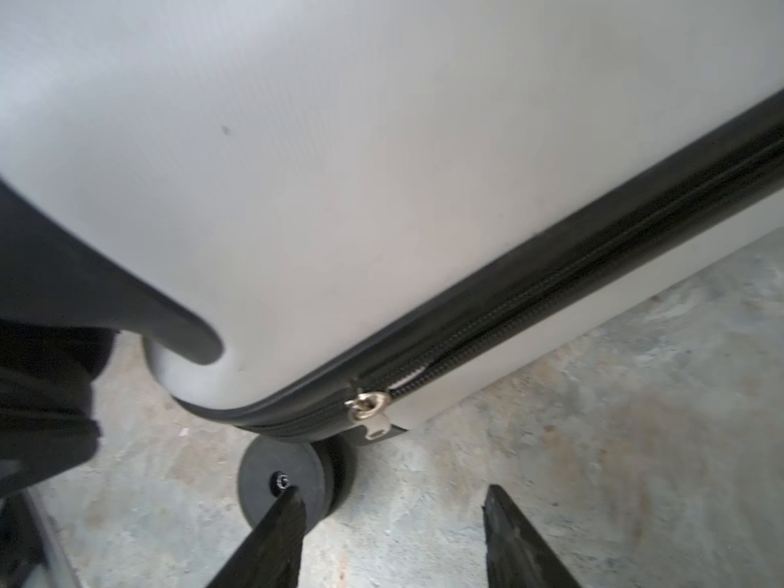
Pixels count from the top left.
<question>Report the 3D vector pointing from the gripper's fingertips to the wheel. Axes: x right, y up, z backward. Units: millimeters.</question>
<answer>(-38, -26, -86)</answer>
<question>In millimeters, how far is the luggage from the fingertips along x, y and z, given camera axes x right, y up, z backward? Positive values mean it lies in that axis's positive direction from the fingertips.</question>
<answer>(-4, 72, 31)</answer>
